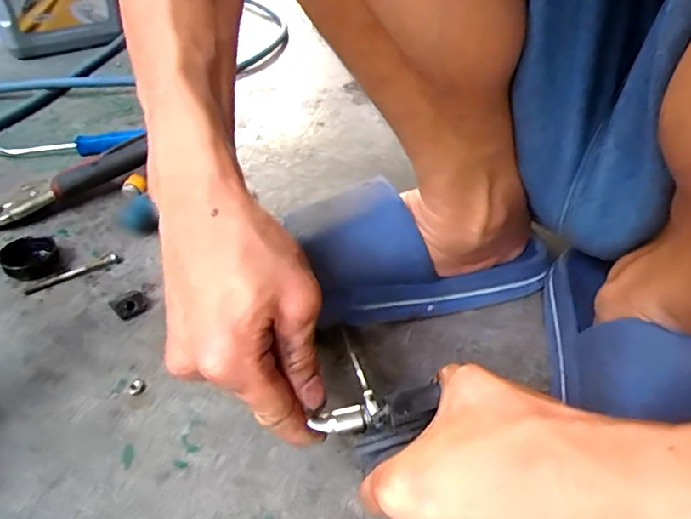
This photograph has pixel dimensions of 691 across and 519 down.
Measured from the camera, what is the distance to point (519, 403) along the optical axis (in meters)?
0.214

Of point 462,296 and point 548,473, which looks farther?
point 462,296

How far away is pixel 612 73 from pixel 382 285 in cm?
19.9

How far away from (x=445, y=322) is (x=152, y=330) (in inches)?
9.08

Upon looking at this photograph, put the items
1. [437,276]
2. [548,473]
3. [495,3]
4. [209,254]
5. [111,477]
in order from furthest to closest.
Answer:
[437,276]
[111,477]
[209,254]
[495,3]
[548,473]

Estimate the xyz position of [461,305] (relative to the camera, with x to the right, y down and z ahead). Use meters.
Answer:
(0.094, 0.038, 0.413)

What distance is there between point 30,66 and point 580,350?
91.4cm

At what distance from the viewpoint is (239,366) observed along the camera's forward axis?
8.86 inches

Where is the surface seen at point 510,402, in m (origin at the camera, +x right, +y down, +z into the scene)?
(0.070, 0.061, 0.217)

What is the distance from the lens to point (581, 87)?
0.253 metres

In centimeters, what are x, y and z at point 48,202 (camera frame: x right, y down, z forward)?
(-29.0, -5.5, 49.7)

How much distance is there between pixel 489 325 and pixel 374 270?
11.0 cm

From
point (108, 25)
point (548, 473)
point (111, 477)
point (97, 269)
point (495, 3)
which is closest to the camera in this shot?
point (548, 473)

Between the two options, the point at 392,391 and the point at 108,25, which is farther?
the point at 108,25

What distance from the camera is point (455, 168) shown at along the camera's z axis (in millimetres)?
332

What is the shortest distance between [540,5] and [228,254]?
0.565ft

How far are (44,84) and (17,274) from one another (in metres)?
0.437

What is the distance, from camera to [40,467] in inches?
12.09

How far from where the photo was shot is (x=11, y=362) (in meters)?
0.370

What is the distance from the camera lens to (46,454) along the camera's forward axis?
1.030 feet

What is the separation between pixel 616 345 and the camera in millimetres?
297

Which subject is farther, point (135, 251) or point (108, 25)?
point (108, 25)

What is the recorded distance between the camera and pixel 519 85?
0.860 ft
